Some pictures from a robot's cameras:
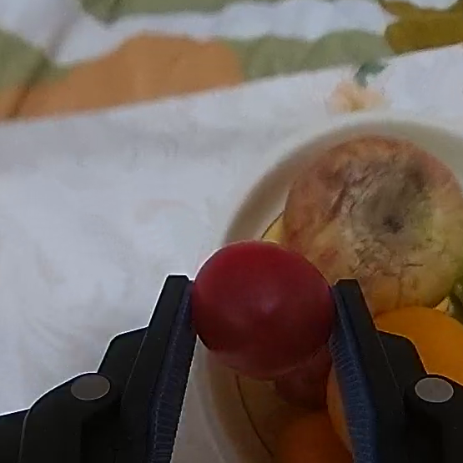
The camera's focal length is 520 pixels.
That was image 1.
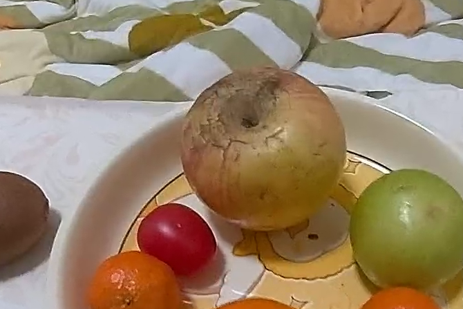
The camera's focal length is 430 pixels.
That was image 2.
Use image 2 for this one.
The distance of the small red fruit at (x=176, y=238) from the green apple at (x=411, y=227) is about 9 centimeters.
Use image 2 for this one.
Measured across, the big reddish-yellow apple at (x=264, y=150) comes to 7 centimeters.
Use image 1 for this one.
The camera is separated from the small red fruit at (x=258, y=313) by 10 centimeters.
